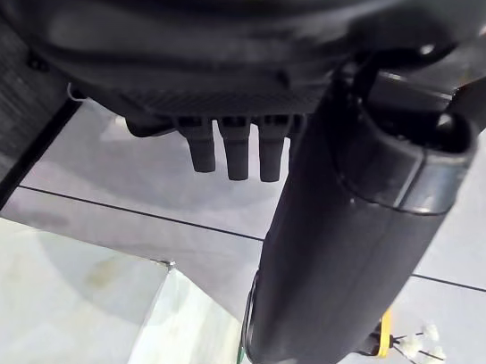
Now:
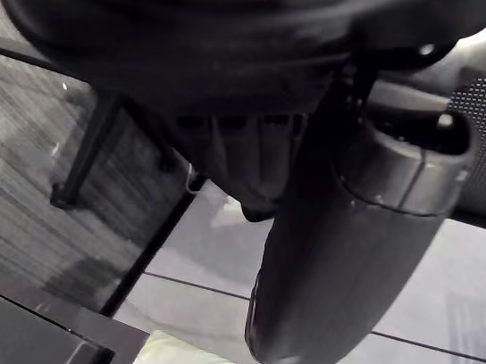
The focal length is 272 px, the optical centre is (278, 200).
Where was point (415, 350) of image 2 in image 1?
hidden
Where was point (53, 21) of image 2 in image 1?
on the gripper
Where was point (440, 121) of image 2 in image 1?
on the gripper
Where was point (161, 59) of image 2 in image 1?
on the gripper
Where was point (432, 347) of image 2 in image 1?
hidden
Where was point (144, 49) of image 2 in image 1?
on the gripper
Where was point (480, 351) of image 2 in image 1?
hidden
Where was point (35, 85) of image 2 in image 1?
out of view
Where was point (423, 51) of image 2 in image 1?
on the gripper
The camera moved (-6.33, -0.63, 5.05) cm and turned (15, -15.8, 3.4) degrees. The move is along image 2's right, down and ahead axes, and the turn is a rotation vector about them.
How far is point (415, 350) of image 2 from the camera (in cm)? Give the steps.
Match in image 1: hidden, so can't triangulate
Depth by eye ~ 52.5 cm
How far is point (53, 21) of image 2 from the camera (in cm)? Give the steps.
Match in image 1: it moves with the camera, so can't triangulate
Depth by eye ~ 4.5 cm
